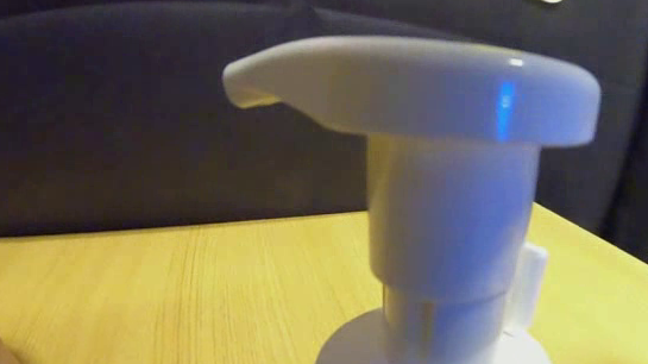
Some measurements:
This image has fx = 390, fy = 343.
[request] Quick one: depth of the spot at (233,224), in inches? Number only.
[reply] 15.7
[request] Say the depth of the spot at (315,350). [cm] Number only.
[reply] 22.2
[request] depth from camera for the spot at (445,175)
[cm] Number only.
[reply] 4.8
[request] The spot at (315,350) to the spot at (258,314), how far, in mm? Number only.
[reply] 56
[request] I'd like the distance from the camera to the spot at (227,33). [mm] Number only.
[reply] 299
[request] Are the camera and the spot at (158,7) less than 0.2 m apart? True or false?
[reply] False
